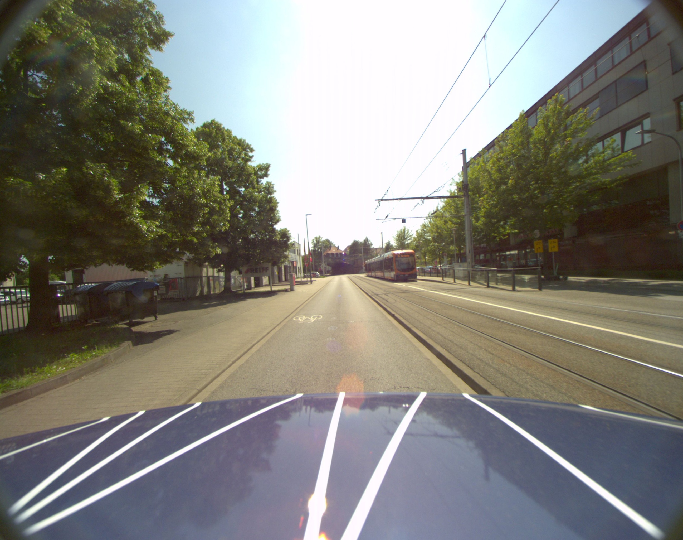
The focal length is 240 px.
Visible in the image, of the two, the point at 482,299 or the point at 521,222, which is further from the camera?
the point at 521,222

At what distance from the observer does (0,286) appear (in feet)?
16.2

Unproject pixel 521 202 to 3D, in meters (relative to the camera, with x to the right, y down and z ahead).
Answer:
(11.62, -4.57, 15.61)

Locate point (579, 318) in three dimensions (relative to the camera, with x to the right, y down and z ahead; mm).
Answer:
(6100, 1168, 6197)

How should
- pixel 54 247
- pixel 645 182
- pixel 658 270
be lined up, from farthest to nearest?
1. pixel 645 182
2. pixel 658 270
3. pixel 54 247

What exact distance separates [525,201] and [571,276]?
9360 mm

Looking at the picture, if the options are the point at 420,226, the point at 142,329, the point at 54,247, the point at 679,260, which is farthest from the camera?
the point at 420,226

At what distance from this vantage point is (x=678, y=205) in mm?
15219

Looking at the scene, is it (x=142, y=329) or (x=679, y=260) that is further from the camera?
(x=679, y=260)

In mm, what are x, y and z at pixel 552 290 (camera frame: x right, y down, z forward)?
(11344, 938, 12968)

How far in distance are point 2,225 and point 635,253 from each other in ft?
93.5

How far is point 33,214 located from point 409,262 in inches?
962

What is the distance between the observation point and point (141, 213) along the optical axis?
5.74 metres

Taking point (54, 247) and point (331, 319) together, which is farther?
point (331, 319)

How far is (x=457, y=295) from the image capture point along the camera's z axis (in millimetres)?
11649

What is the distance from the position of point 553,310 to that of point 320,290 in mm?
16060

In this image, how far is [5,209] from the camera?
4.66m

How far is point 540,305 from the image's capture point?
316 inches

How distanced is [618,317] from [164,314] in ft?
51.9

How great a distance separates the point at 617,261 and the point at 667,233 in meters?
3.14

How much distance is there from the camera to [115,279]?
26.9 metres

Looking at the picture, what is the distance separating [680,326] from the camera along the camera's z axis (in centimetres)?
501

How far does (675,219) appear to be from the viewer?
15.4 meters
